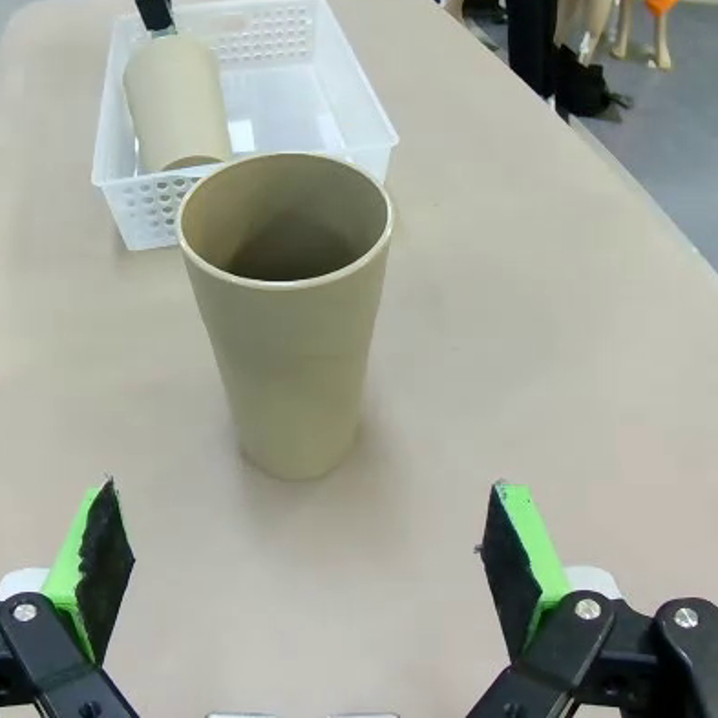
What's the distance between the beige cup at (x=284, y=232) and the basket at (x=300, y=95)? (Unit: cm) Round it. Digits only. 37
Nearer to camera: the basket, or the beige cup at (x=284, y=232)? beige cup
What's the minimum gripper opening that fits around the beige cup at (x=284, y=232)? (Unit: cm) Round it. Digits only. 7
